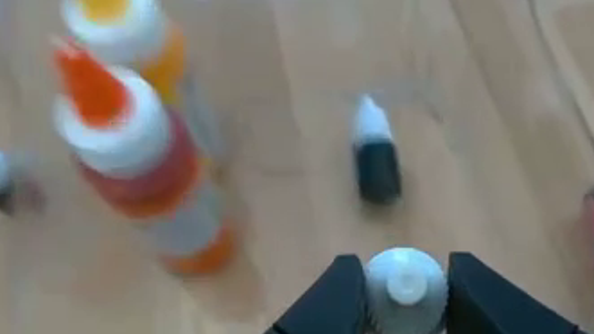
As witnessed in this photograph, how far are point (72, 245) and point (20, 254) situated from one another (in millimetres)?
23

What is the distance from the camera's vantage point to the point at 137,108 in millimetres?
164

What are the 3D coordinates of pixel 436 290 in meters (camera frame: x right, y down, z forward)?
(0.022, 0.019, 0.090)

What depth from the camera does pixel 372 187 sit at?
0.243 meters

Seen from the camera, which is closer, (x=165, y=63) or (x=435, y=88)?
(x=165, y=63)

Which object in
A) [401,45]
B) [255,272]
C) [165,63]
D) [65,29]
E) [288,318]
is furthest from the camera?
[65,29]

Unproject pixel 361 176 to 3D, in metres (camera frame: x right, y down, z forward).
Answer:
(0.028, 0.004, 0.247)

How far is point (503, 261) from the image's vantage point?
0.780 feet

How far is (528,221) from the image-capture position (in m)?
0.245

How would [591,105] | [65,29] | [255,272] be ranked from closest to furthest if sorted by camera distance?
[255,272]
[591,105]
[65,29]

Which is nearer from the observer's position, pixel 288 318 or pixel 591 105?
pixel 288 318

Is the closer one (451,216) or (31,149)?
(451,216)

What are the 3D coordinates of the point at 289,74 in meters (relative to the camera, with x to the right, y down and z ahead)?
(-0.003, -0.046, 0.296)

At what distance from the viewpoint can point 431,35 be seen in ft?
0.989

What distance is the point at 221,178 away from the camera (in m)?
0.270

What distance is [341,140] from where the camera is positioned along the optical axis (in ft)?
0.899

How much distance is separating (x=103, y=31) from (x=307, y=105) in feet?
0.402

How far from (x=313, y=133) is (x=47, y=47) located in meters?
0.154

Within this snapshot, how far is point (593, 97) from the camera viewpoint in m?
0.274

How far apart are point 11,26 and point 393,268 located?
0.308 m

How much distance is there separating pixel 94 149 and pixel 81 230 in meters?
0.114

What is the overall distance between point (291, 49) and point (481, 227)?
0.133 metres

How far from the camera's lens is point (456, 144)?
267 millimetres
